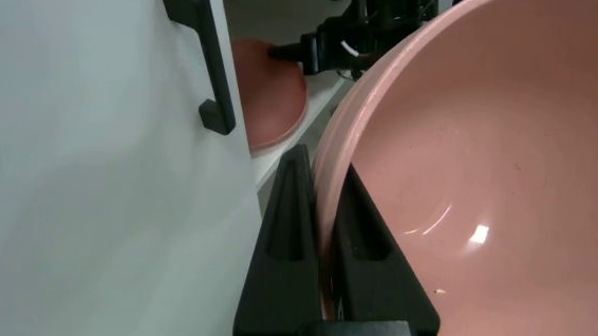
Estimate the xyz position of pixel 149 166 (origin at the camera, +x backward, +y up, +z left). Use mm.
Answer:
(-210, 1, 92)

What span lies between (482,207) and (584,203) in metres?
0.04

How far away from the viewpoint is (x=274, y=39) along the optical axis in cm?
60.2

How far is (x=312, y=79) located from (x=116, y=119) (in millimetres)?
386

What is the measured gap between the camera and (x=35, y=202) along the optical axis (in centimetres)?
15.2

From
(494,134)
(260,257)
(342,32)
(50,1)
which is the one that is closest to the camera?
(260,257)

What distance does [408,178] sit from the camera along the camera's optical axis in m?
0.16

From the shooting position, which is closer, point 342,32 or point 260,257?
point 260,257

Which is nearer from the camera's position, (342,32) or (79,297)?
(79,297)

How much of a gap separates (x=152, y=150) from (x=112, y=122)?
0.119 feet

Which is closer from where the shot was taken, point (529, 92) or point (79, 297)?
point (529, 92)

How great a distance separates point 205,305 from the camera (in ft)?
1.19

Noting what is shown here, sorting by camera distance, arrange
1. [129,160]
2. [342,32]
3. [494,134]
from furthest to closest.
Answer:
[342,32], [129,160], [494,134]

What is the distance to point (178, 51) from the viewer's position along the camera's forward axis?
0.20m

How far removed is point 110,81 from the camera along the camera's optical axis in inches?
6.49

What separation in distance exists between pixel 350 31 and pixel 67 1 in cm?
32.0

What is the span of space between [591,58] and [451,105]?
4.7 cm

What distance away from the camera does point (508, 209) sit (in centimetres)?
16.4

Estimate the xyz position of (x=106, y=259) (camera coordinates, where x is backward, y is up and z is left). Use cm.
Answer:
(-20.5, -5.6, 11.8)

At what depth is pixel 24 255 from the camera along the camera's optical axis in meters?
0.16

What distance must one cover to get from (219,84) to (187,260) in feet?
0.54

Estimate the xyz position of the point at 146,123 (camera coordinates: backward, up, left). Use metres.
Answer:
(-0.196, 0.026, 0.088)

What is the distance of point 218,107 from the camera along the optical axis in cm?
22.4
